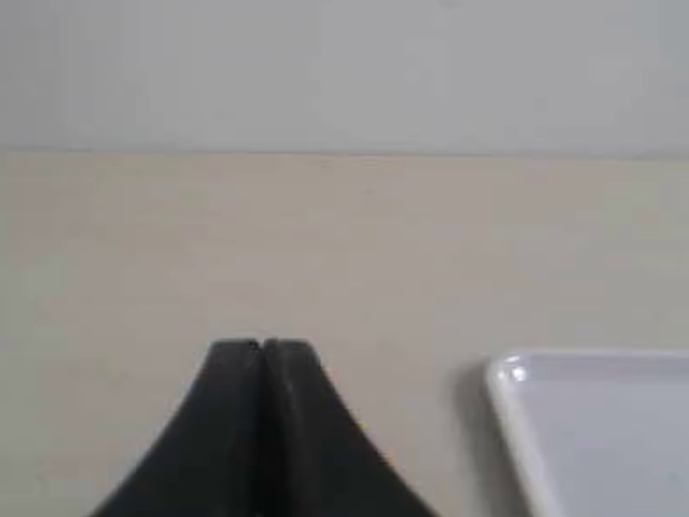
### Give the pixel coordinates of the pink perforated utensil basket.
The camera can't see the pink perforated utensil basket from here.

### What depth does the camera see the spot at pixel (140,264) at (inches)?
The camera is 20.6 inches from the spot at pixel (140,264).

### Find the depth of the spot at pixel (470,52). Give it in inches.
Roughly 24.2 inches.

